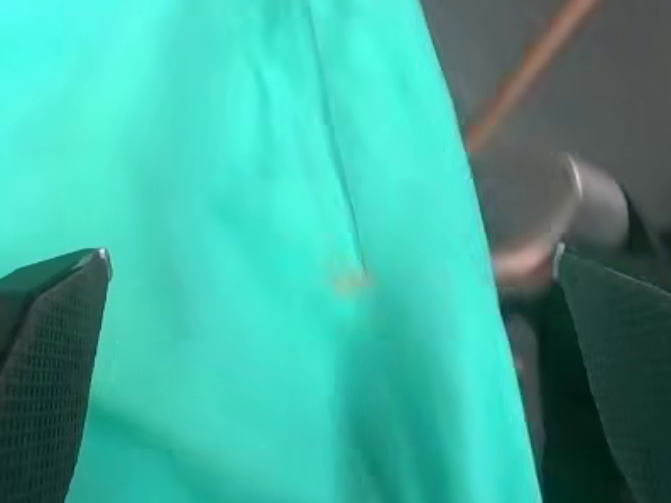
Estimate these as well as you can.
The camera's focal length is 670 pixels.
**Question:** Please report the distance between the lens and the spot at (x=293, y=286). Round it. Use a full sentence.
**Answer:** The spot at (x=293, y=286) is at a depth of 7 inches.

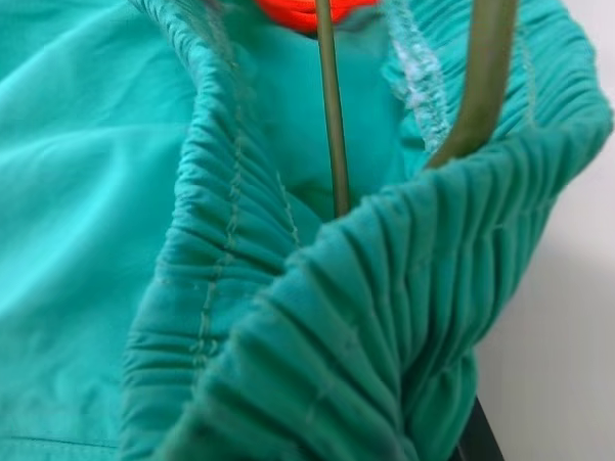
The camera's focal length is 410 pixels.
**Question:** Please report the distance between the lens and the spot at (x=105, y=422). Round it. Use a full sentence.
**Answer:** The spot at (x=105, y=422) is at a depth of 3 inches.

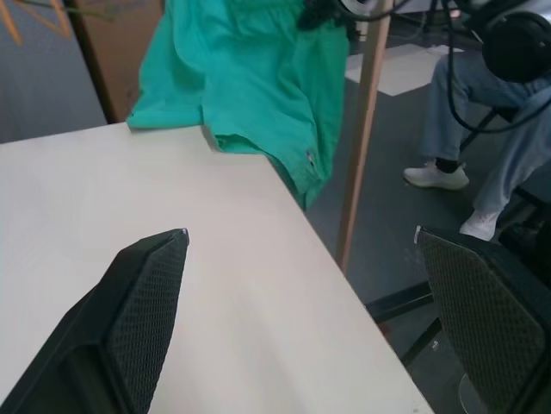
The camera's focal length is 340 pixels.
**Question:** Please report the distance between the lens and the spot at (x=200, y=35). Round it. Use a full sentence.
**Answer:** The spot at (x=200, y=35) is at a depth of 19 inches.

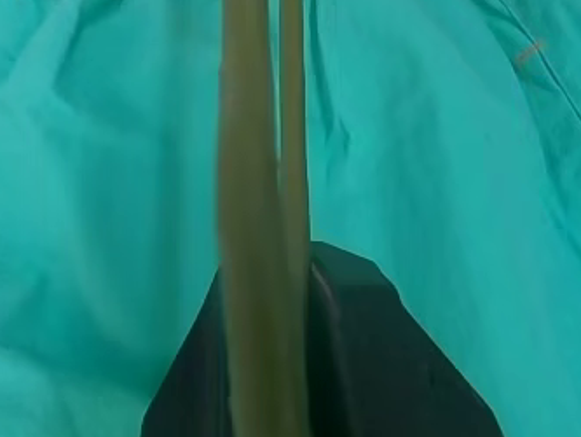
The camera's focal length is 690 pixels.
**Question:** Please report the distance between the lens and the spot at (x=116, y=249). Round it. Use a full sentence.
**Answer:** The spot at (x=116, y=249) is at a depth of 7 inches.

